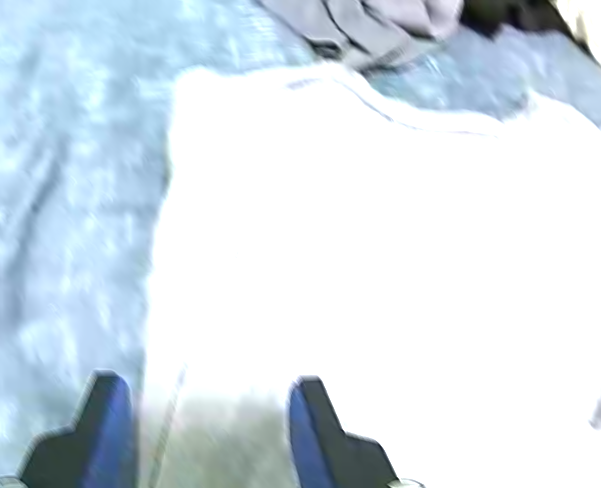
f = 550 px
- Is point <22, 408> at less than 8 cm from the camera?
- No
